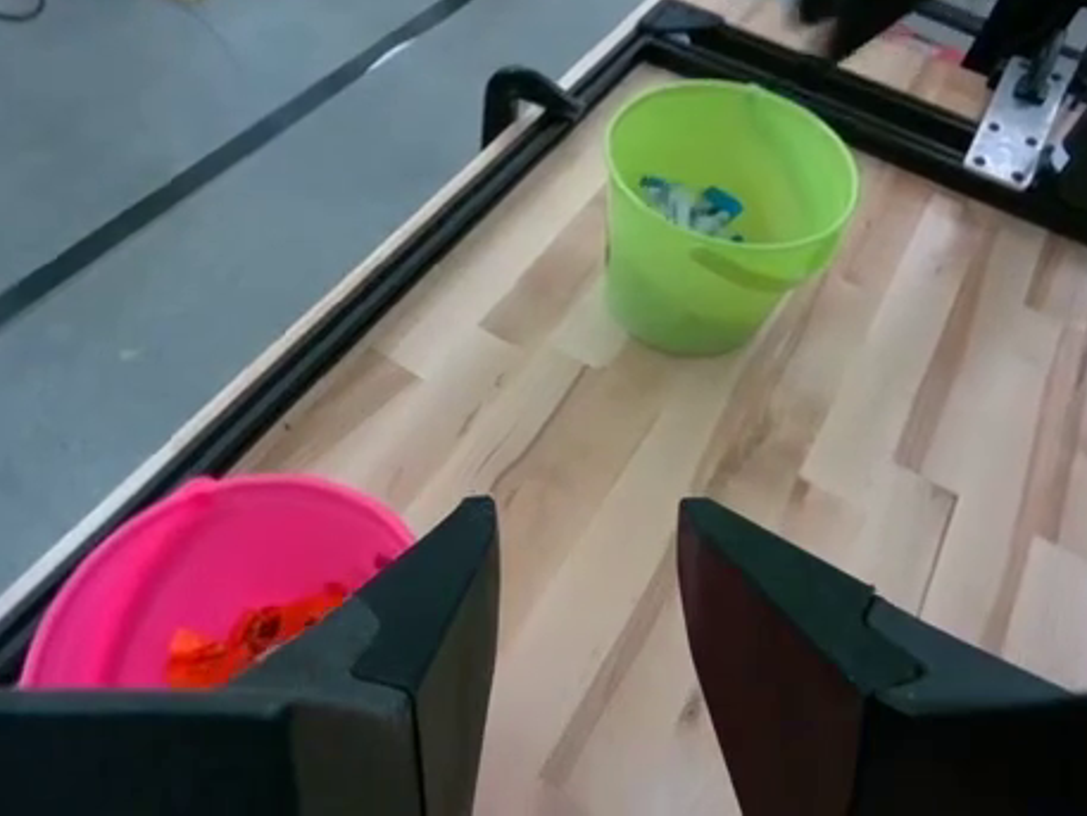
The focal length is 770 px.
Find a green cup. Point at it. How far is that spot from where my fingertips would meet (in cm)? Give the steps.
Where the fingertips would meet: at (591, 529), depth ≈ 11.0 cm
Green cup: at (700, 134), depth ≈ 49.7 cm
Ahead = object depth − fingertip depth = 49.7 − 11.0 = 38.7 cm
Right of the fingertips ≈ 10.7 cm
Down from the fingertips ≈ -18.7 cm
Total distance = √(ahead² + right² + down²) = √(38.7² + 10.7² + (-18.7)²) = 44.3 cm
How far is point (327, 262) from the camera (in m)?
1.653
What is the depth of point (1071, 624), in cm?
41.3
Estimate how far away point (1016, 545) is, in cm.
43.8
